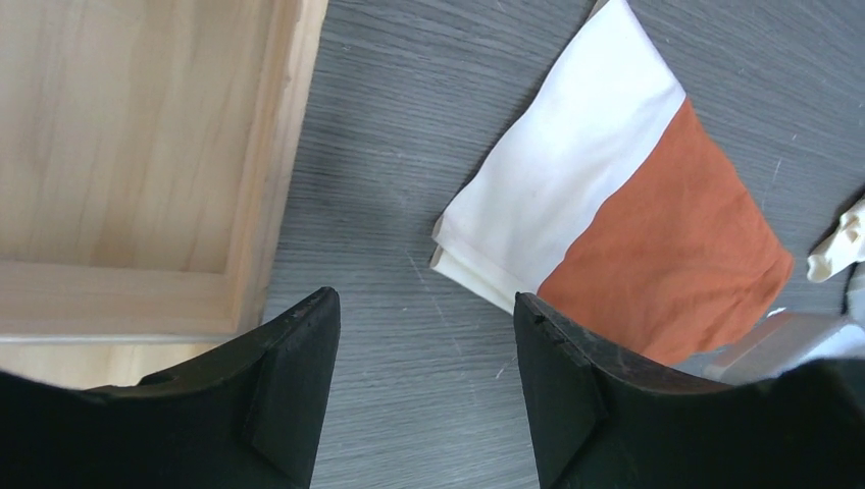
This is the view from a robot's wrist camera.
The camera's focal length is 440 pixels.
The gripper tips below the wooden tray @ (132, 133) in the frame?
yes
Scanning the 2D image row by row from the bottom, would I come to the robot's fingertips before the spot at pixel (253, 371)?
no
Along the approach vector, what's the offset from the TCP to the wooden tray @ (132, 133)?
around 29 mm
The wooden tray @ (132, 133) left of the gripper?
yes
